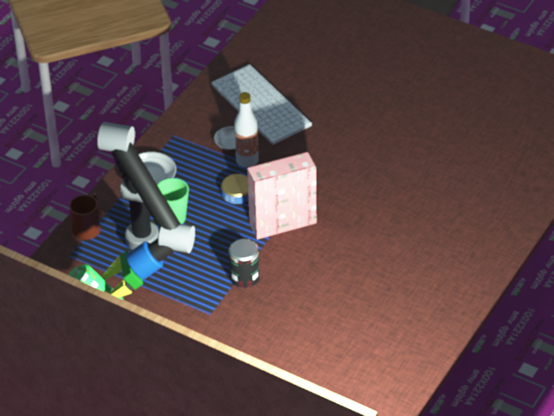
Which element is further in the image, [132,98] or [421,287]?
[132,98]

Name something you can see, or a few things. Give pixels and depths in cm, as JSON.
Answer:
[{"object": "box", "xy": [282, 195], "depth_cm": 508.7}, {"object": "mug", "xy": [85, 217], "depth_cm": 511.8}]

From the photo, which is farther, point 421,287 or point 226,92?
point 226,92

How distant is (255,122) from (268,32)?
1.834 feet

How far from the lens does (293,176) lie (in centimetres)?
505.4

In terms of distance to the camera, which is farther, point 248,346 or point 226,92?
point 226,92

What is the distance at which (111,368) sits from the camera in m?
4.857

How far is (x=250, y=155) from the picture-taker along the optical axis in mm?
5327

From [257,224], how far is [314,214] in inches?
6.22

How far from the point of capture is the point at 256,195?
505.4 cm

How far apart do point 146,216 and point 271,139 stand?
0.504 metres

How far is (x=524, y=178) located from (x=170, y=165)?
37.20 inches

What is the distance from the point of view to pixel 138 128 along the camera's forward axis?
21.031ft

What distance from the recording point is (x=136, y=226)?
510.0 cm

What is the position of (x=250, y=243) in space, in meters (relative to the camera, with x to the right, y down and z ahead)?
(-0.066, 0.088, 5.004)

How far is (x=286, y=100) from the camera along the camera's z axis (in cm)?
552.2

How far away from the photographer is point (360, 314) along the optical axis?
497.8cm

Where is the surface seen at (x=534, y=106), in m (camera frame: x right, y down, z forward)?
(0.711, -0.281, 5.509)
